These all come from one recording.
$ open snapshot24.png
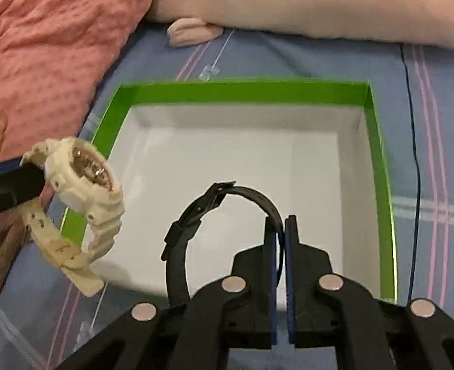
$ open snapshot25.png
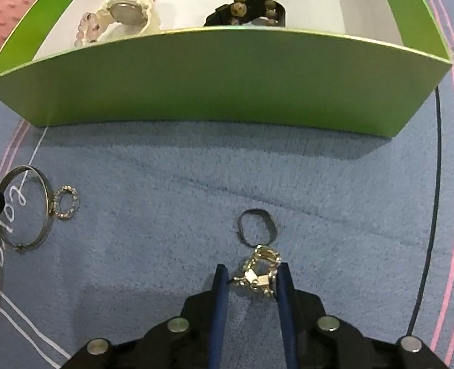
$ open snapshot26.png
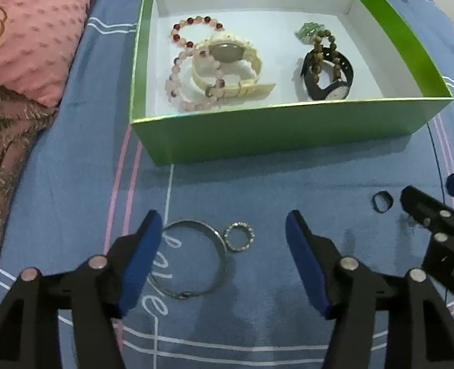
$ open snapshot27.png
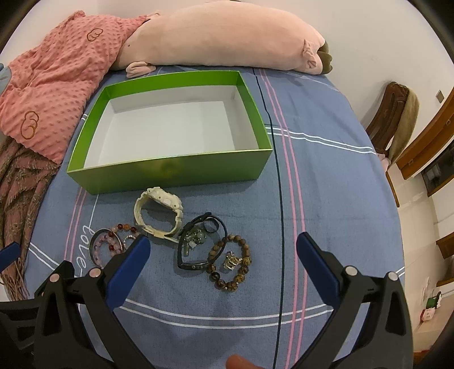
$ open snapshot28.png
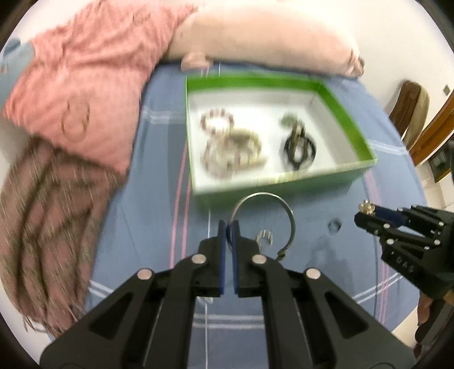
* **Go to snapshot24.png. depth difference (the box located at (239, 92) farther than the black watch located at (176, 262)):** 6.6 inches
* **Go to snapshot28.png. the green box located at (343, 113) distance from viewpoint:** 9.8 inches
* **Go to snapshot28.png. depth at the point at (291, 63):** 15.2 inches
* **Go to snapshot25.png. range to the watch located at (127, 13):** 7.3 inches
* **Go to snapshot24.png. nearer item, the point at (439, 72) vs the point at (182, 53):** the point at (439, 72)
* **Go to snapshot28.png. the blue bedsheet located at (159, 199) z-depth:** 9.1 inches
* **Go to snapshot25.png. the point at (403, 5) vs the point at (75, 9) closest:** the point at (403, 5)
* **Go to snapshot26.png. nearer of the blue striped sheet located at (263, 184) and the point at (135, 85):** the point at (135, 85)
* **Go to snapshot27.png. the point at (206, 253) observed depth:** 8.3 inches
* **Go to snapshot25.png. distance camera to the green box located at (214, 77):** 4.8 inches
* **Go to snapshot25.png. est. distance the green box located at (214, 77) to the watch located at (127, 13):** 5.4 inches
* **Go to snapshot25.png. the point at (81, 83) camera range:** 5.2 inches
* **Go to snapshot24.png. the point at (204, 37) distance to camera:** 17.0 inches
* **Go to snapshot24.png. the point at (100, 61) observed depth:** 16.0 inches
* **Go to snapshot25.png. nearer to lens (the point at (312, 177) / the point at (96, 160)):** the point at (312, 177)
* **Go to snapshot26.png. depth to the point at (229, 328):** 6.5 inches
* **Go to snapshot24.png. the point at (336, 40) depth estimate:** 15.1 inches
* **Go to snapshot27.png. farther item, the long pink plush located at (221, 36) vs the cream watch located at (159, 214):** the long pink plush
